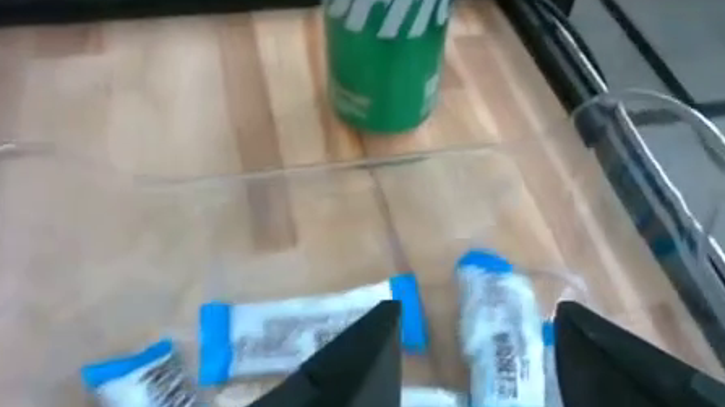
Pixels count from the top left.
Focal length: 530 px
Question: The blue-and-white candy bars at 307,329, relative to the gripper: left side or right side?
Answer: Left

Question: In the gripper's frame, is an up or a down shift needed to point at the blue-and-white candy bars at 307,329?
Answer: Down

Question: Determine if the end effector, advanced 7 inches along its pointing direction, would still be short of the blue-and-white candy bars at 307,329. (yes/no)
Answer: No

